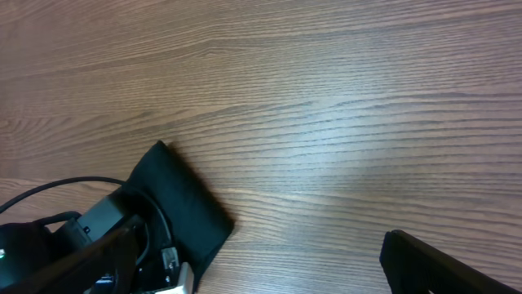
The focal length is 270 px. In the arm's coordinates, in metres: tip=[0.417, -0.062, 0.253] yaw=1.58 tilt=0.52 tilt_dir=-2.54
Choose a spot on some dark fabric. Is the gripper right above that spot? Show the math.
Dark fabric: pixel (164, 176)
Where the gripper would land: (320, 173)
Error right in the picture ~ -0.221 m
Error up in the picture ~ -0.011 m
Picture right, in the arm's axes = (cos(yaw), sin(yaw)) = (cos(1.58), sin(1.58)) = (-0.009, 1.000)
Picture up, in the arm's axes = (-sin(yaw), cos(yaw)) = (-1.000, -0.009)
Move = error right * picture right + error up * picture up = -0.221 * (-0.009, 1.000) + (-0.011) * (-1.000, -0.009) = (0.013, -0.221) m
New position = tip + move = (0.417, -0.062) + (0.013, -0.221) = (0.430, -0.283) m
Distance to move = sqrt(0.013**2 + (-0.221)**2) = 0.221 m
Lined up (within 0.02 m)? 0.221 >= 0.02, so no
